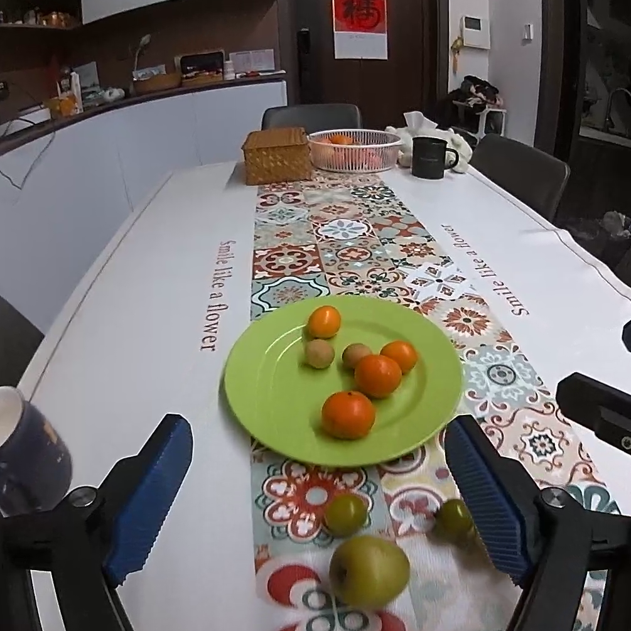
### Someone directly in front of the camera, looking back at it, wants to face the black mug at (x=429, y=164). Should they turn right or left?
Left

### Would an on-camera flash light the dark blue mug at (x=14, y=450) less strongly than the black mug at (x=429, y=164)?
No

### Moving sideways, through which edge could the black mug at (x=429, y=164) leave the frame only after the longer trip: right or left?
Left

